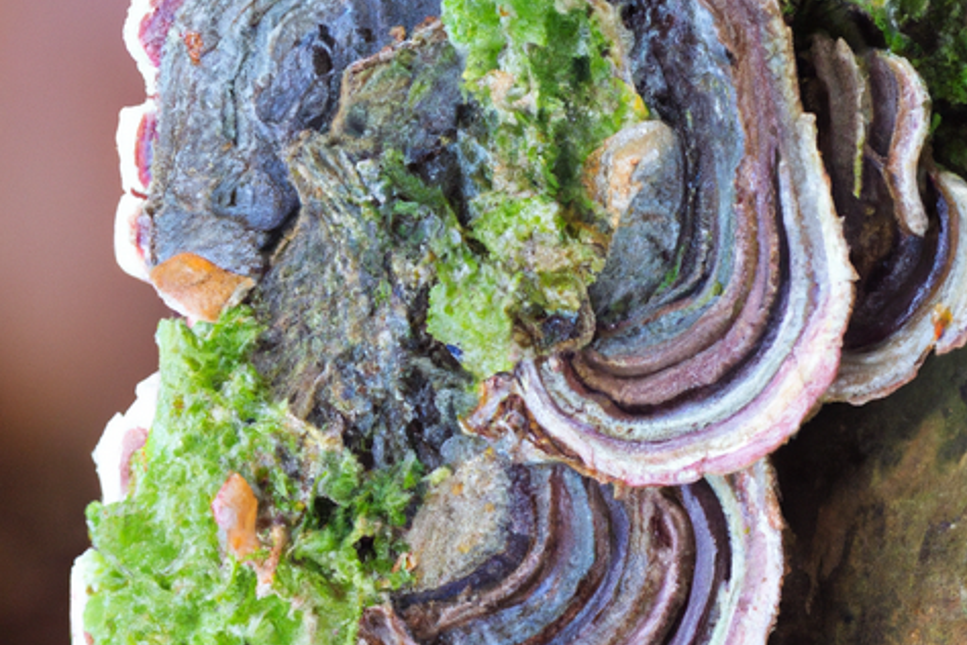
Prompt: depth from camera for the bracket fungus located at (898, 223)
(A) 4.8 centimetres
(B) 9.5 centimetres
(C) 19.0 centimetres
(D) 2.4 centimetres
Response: (B)

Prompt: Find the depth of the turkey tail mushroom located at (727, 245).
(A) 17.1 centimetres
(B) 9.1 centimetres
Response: (B)

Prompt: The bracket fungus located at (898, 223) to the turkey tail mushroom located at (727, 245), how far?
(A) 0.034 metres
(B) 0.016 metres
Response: (B)

